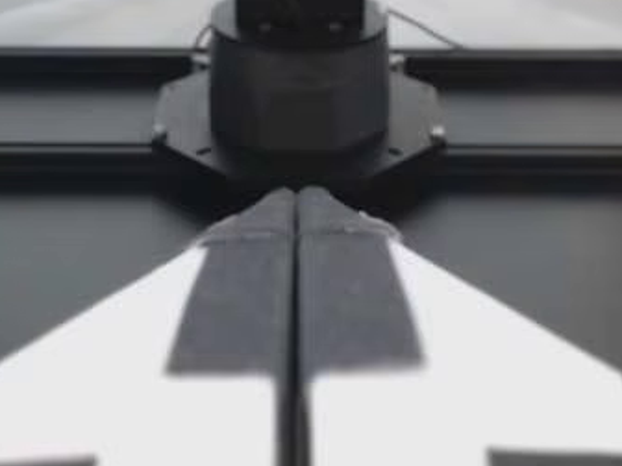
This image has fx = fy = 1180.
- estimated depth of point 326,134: 748mm
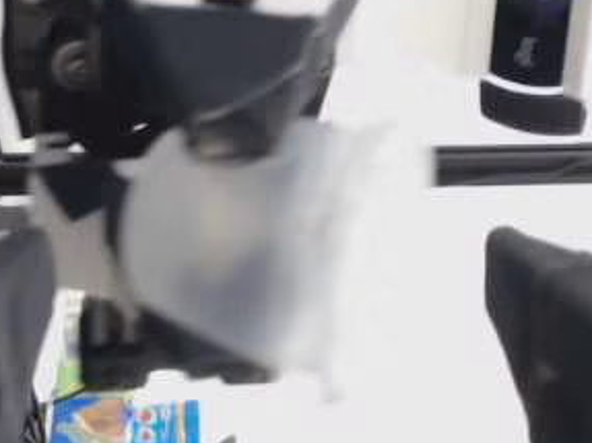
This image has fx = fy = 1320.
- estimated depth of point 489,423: 2368mm
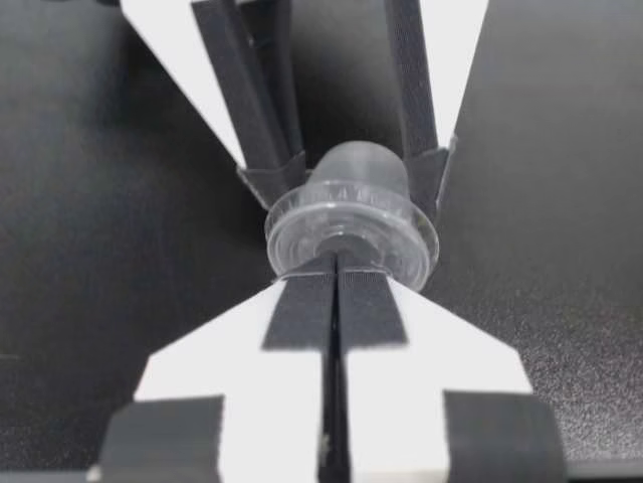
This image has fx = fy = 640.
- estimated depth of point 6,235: 174mm
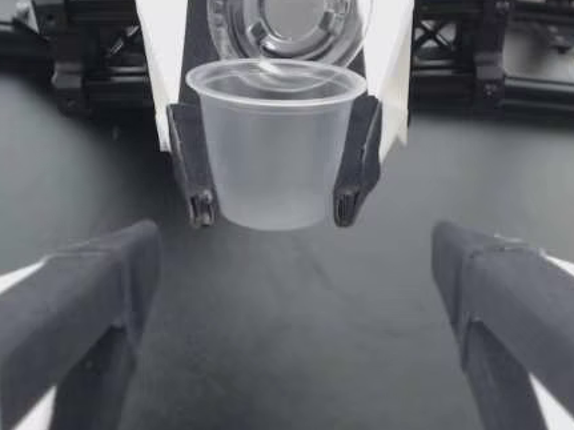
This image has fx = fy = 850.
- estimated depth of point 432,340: 386mm
